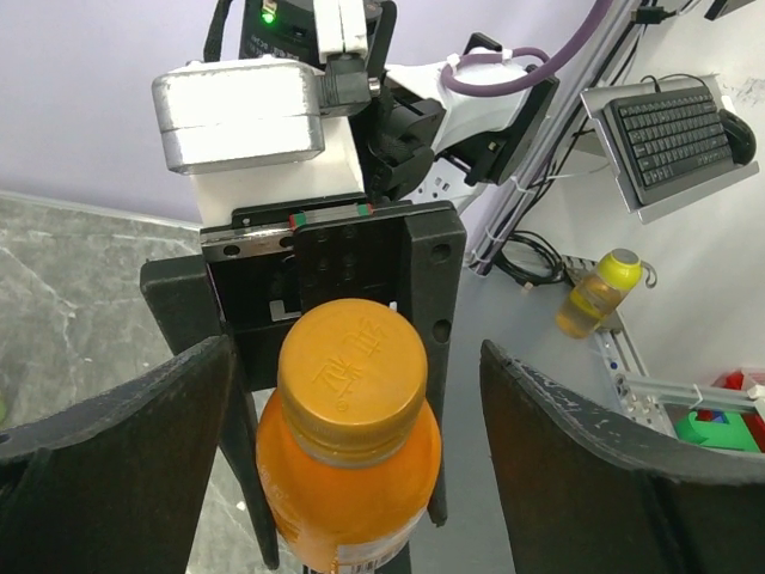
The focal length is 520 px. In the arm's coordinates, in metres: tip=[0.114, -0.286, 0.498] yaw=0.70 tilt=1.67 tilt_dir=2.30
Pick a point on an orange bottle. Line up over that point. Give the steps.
Orange bottle: at (347, 427)
Where the gripper would land: (355, 350)
Offset right in the picture ≈ -0.001 m
Offset up in the picture ≈ -0.028 m
Picture right, in the arm's axes = (cos(yaw), sin(yaw)) = (cos(0.70), sin(0.70)) = (0.765, 0.644)
Picture up, in the arm's axes = (-sin(yaw), cos(yaw)) = (-0.644, 0.765)
Move = offset right × picture right + offset up × picture up = -0.001 × (0.765, 0.644) + (-0.028) × (-0.644, 0.765) = (0.017, -0.022) m
Target = tip + move = (0.114, -0.286) + (0.017, -0.022) = (0.131, -0.308) m
Length of the move = √(0.017² + (-0.022)²) = 0.028 m
Lined up before the move (within 0.02 m)? 0.028 ≥ 0.02, so no
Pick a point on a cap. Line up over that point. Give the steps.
Cap: at (350, 388)
Where the gripper would land: (355, 350)
Offset right in the picture ≈ -0.002 m
Offset up in the picture ≈ -0.018 m
Picture right, in the arm's axes = (cos(yaw), sin(yaw)) = (cos(0.70), sin(0.70)) = (0.765, 0.644)
Picture up, in the arm's axes = (-sin(yaw), cos(yaw)) = (-0.644, 0.765)
Move = offset right × picture right + offset up × picture up = -0.002 × (0.765, 0.644) + (-0.018) × (-0.644, 0.765) = (0.010, -0.015) m
Target = tip + move = (0.114, -0.286) + (0.010, -0.015) = (0.124, -0.301) m
Length of the move = √(0.010² + (-0.015)²) = 0.018 m
Lined up before the move (within 0.02 m)? 0.018 < 0.02, so yes
